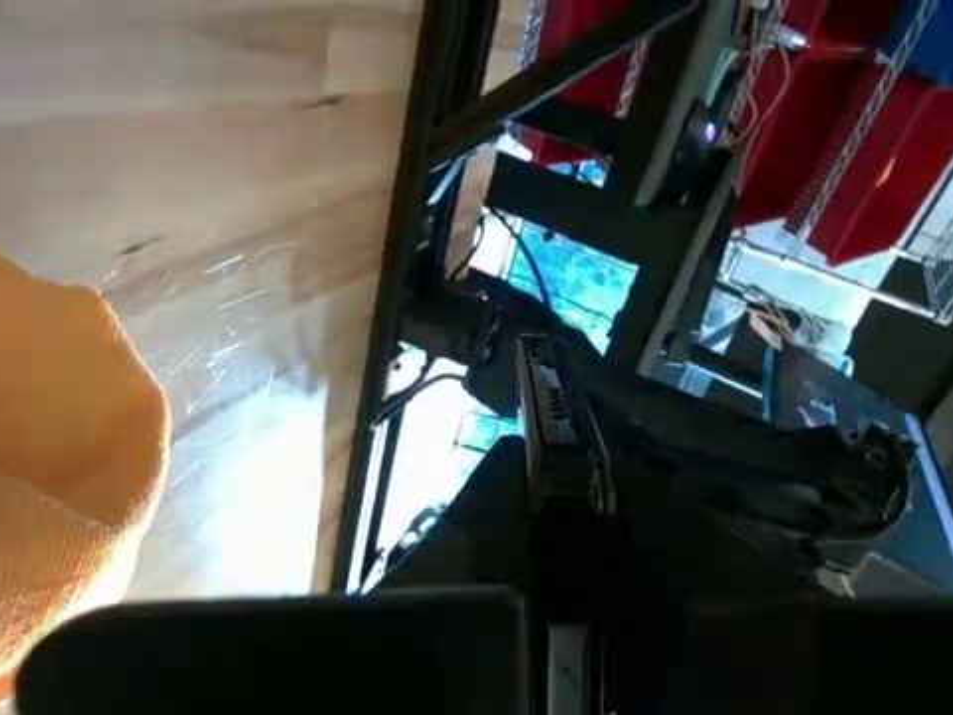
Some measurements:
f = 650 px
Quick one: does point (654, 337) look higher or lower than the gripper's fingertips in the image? Higher
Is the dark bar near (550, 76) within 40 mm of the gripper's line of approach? No
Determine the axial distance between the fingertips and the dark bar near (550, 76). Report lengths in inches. 13.2
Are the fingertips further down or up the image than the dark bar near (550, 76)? Down
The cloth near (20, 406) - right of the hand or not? No
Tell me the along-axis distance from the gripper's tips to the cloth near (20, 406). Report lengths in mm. 84
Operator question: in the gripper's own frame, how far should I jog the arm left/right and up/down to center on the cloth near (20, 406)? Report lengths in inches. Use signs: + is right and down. [-6.4, 1.1]
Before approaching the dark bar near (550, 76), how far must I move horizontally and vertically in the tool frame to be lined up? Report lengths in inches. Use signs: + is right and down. [0.5, -3.1]
